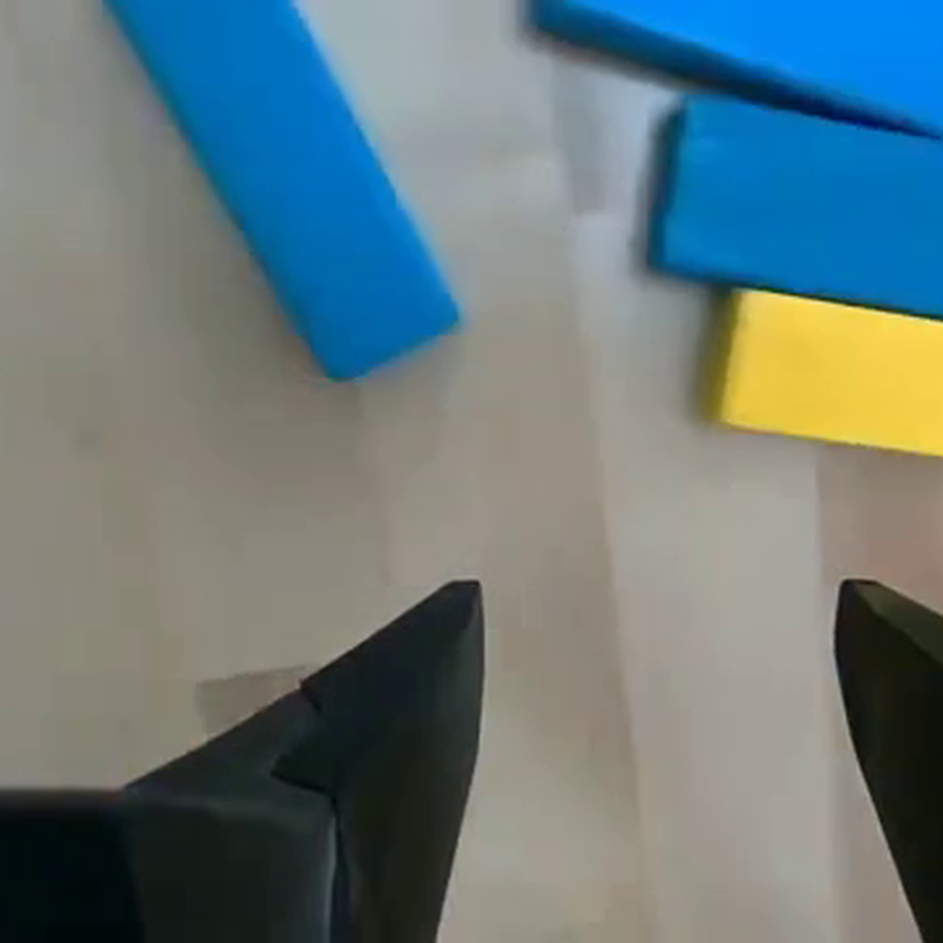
From the yellow block at (839, 370), the jaws are off to the left as seen in the photo.
The vertical direction in the image that takes the gripper toward the short blue block at (868, 61) is up.
Centring the short blue block at (868, 61) horizontally in the photo means moving it to the left.
